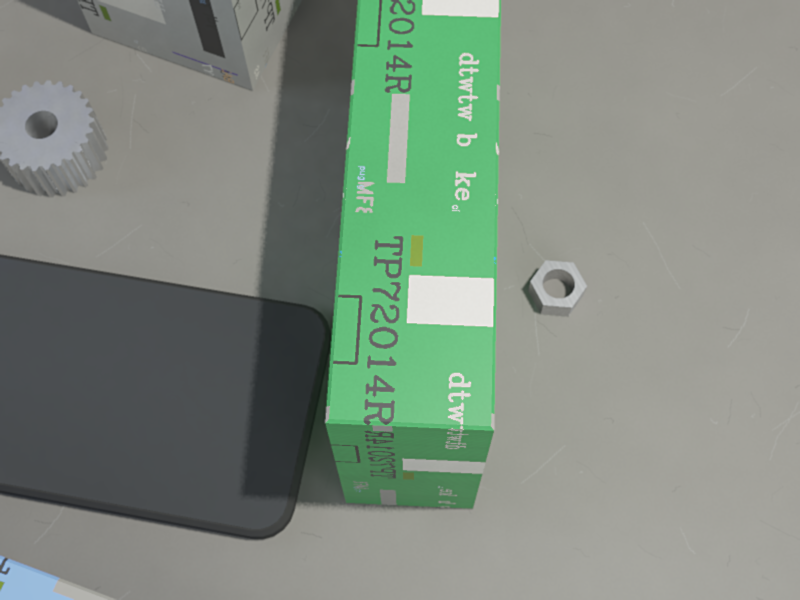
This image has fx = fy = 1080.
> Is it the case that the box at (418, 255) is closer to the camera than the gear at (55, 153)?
yes
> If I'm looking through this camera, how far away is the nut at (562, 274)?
36.1 centimetres
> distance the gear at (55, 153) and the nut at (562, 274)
17.5 centimetres
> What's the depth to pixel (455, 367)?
25.7 centimetres
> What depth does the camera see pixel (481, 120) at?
28.3 centimetres
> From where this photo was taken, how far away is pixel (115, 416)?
34.0 centimetres
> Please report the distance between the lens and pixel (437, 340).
26.0 centimetres
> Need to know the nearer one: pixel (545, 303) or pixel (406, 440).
pixel (406, 440)
